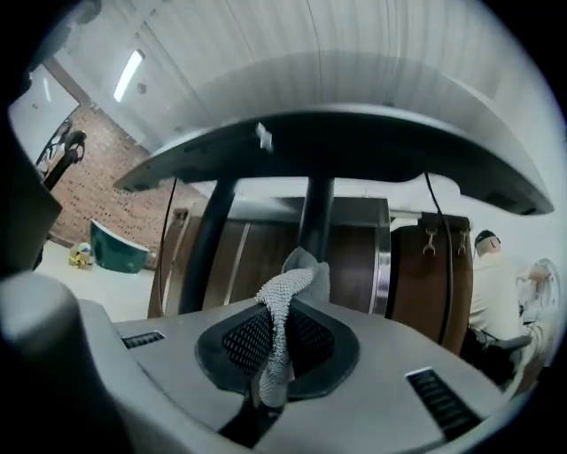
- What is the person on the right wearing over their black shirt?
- The person's shirt isn't black; it is a pale, whitish colour.
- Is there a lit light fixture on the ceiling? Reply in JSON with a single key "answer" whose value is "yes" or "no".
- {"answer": "yes"}
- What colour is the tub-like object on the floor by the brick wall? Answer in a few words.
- Dark green
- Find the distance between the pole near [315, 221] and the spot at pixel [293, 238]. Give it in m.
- 0.152 meters
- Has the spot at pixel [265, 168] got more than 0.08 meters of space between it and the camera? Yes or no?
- yes
